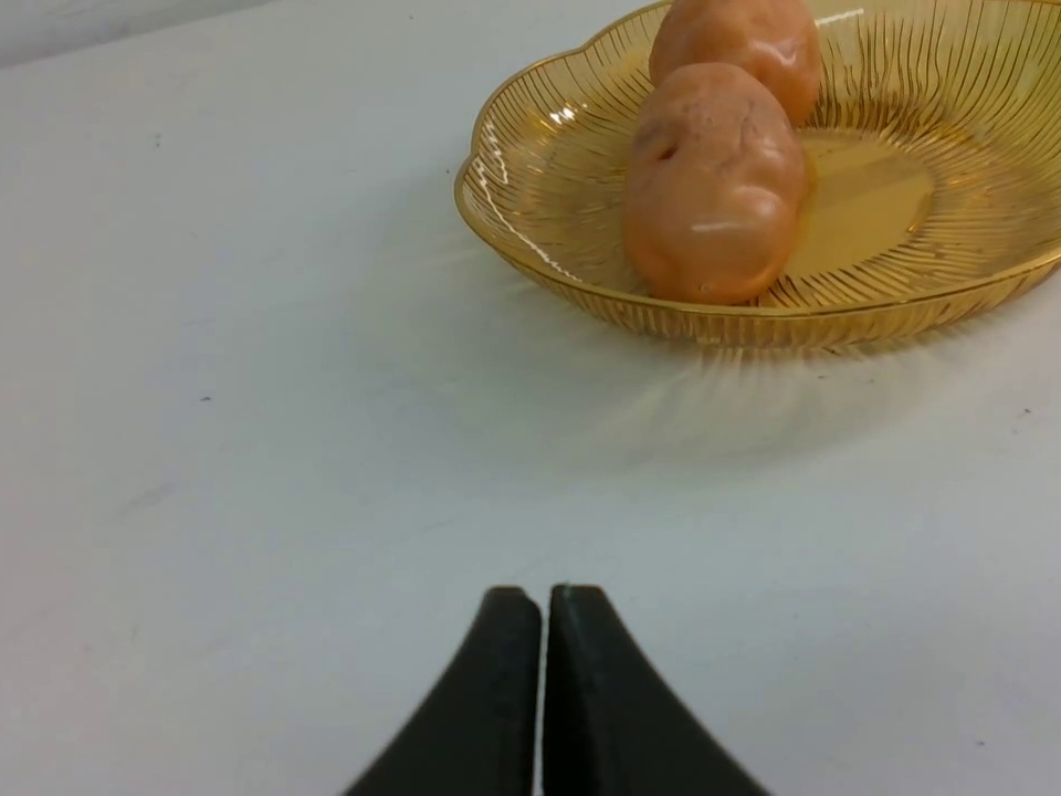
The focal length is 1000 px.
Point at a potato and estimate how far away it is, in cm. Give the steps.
Location: (715, 186)
Edge pixels: (629, 169), (802, 199)
Span in pixels = √((802 - 629)² + (199 - 169)²) = 176 px
Real span ≈ 5.5 cm
Distance from the camera = focal length × real span / span in pixels = 1000 × 5.5 / 176 = 31.2 cm
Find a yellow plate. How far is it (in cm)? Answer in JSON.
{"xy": [995, 134], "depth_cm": 38.2}
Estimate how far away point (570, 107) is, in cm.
42.7
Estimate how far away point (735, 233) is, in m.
0.30
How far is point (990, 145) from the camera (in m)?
0.38
